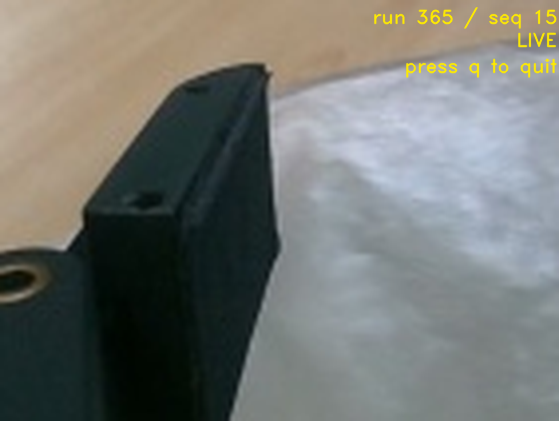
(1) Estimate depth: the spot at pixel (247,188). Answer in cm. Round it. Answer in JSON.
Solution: {"estimate_cm": 10}
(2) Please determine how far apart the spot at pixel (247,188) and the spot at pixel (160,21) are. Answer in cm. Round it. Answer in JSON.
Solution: {"estimate_cm": 31}
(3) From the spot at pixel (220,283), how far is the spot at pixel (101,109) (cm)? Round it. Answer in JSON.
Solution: {"estimate_cm": 29}
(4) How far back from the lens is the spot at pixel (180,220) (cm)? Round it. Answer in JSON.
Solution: {"estimate_cm": 8}
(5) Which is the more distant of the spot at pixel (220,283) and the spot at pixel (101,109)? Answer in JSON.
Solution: {"estimate": "spot at pixel (101,109)"}
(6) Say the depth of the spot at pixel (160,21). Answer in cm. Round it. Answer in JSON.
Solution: {"estimate_cm": 40}
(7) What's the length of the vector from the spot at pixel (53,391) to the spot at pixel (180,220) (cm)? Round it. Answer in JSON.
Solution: {"estimate_cm": 2}
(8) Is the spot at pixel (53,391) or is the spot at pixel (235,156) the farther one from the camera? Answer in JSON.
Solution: {"estimate": "spot at pixel (235,156)"}
